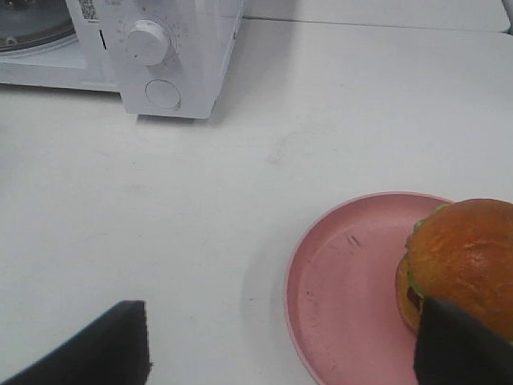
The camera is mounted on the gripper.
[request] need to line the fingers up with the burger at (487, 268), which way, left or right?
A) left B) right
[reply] B)
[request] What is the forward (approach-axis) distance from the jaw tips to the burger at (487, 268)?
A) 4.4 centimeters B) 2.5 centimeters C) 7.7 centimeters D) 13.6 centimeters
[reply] D)
